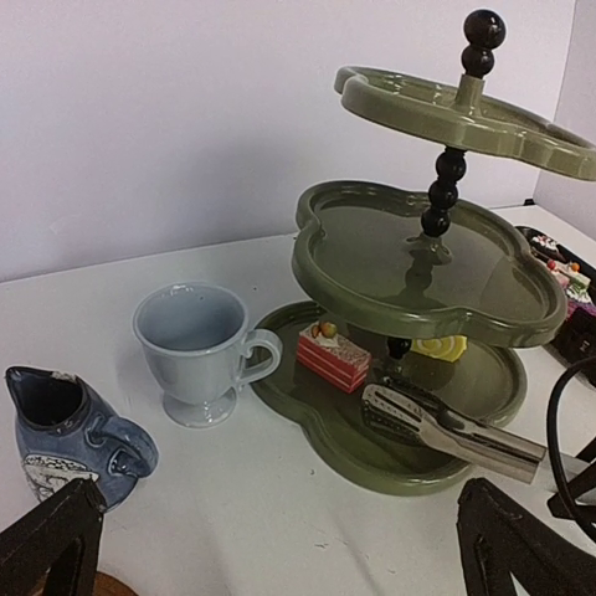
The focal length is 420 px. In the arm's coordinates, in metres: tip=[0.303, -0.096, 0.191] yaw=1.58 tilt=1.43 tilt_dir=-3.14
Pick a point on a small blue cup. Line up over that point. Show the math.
Small blue cup: pixel (71, 428)
Where the gripper would land: below the picture
Offset right in the picture ≈ -0.125 m
Offset up in the picture ≈ 0.098 m
Picture right, in the arm's axes = (cos(yaw), sin(yaw)) = (cos(1.58), sin(1.58)) = (-0.009, 1.000)
Picture up, in the arm's axes = (-sin(yaw), cos(yaw)) = (-1.000, -0.009)
Move = offset right × picture right + offset up × picture up = -0.125 × (-0.009, 1.000) + 0.098 × (-1.000, -0.009) = (-0.097, -0.126) m
Target = tip + move = (0.303, -0.096) + (-0.097, -0.126) = (0.206, -0.222) m
Length of the move = √((-0.097)² + (-0.126)²) = 0.159 m
Already lined up (within 0.02 m)? 0.159 ≥ 0.02, so no
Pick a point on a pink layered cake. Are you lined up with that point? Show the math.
Pink layered cake: pixel (333, 354)
Where the gripper would land: below the picture
Offset right in the picture ≈ 0.053 m
Offset up in the picture ≈ 0.227 m
Picture right, in the arm's axes = (cos(yaw), sin(yaw)) = (cos(1.58), sin(1.58)) = (-0.009, 1.000)
Picture up, in the arm's axes = (-sin(yaw), cos(yaw)) = (-1.000, -0.009)
Move = offset right × picture right + offset up × picture up = 0.053 × (-0.009, 1.000) + 0.227 × (-1.000, -0.009) = (-0.227, 0.051) m
Target = tip + move = (0.303, -0.096) + (-0.227, 0.051) = (0.076, -0.045) m
Length of the move = √((-0.227)² + 0.051²) = 0.233 m
Lined up (within 0.02 m)? 0.233 ≥ 0.02, so no
